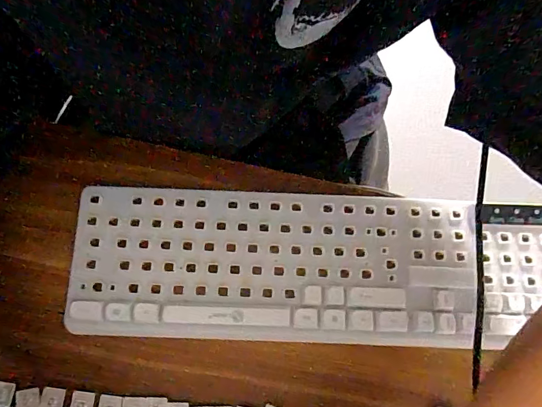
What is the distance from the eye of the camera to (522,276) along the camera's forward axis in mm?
359

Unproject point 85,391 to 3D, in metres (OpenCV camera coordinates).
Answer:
(-0.151, 0.153, 0.298)

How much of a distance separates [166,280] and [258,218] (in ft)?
0.320

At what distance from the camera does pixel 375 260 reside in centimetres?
34.7

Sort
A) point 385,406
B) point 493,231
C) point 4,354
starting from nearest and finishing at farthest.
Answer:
point 4,354 → point 385,406 → point 493,231

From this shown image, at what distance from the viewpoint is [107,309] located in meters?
0.309

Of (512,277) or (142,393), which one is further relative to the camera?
(512,277)

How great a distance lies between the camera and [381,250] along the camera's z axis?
13.81 inches

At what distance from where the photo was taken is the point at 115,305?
311 mm

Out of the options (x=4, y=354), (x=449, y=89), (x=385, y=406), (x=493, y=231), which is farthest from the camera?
(x=449, y=89)

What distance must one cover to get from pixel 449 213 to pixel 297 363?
0.195 metres

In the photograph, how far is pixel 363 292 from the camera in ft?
1.101

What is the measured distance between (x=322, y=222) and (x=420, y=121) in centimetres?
26.9

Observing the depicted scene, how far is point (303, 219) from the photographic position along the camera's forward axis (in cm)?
35.0

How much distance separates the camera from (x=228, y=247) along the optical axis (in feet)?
1.102

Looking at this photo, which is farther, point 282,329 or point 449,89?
point 449,89

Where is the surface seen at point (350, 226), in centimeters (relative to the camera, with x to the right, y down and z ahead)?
(7.1, 2.1, 35.3)

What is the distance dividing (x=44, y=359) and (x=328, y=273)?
0.249 metres

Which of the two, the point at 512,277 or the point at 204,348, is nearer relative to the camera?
the point at 204,348

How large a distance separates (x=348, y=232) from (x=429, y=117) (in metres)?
0.260

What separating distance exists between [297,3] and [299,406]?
30.8 centimetres

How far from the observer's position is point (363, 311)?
329mm

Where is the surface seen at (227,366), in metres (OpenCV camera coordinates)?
(-0.037, 0.138, 0.318)
